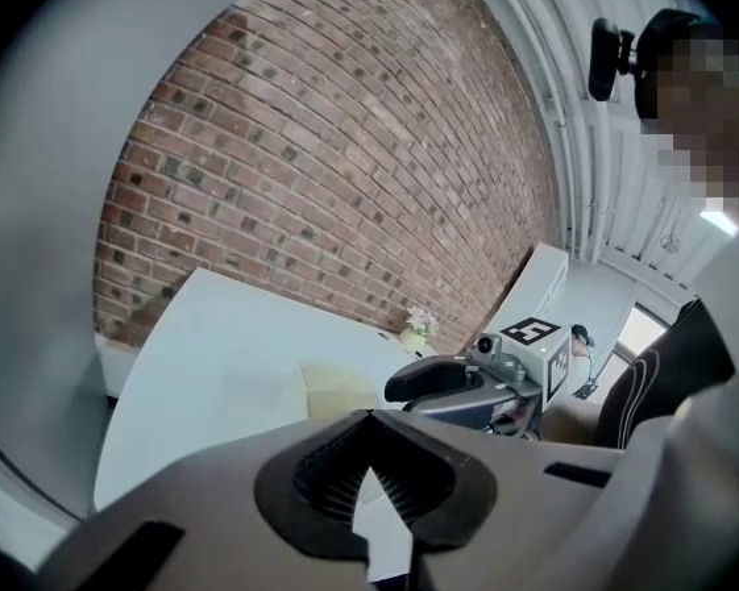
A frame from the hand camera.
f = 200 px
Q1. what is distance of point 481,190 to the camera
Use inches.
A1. Around 34.8 inches.

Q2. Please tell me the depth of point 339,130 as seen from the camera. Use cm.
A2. Depth: 51.2 centimetres.

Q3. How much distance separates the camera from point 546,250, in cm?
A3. Its depth is about 128.3 centimetres.

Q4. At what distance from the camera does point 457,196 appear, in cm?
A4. I'd estimate 83.2 centimetres.

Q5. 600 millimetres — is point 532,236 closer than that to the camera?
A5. No

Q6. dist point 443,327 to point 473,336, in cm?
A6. Just about 53.0 centimetres.

